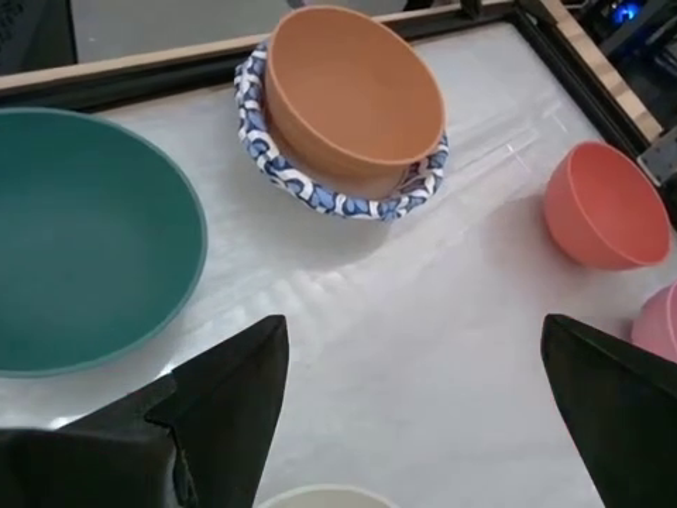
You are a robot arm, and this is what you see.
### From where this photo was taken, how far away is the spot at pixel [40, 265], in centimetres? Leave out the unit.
29.9

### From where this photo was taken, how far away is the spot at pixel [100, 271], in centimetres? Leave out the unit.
31.1

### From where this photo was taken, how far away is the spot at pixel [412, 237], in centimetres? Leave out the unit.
44.0

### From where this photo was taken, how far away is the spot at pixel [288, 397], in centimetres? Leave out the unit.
33.4

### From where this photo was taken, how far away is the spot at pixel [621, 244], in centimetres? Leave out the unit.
50.7

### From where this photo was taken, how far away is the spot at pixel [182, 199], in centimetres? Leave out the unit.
29.7

